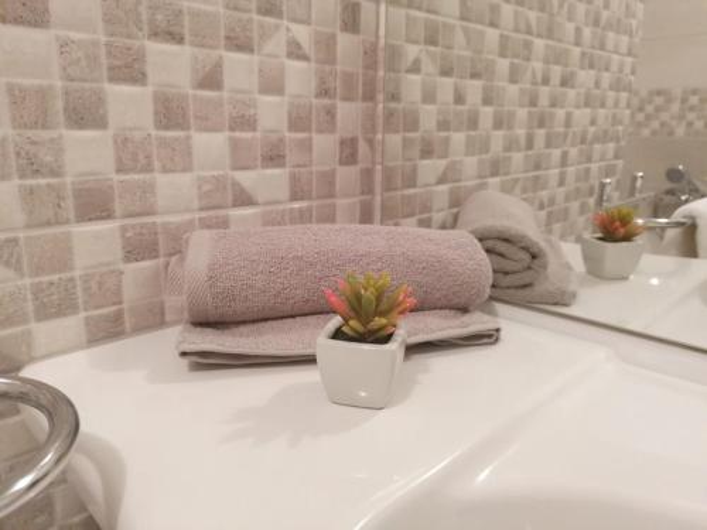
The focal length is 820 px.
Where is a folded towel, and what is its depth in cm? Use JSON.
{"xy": [293, 276], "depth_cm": 73.1}
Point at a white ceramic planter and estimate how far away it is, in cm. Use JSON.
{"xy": [359, 368], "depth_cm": 62.9}
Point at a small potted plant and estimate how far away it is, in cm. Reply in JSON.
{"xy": [364, 339], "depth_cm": 64.0}
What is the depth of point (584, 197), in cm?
88.2
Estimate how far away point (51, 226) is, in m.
0.710
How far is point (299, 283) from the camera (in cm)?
73.3
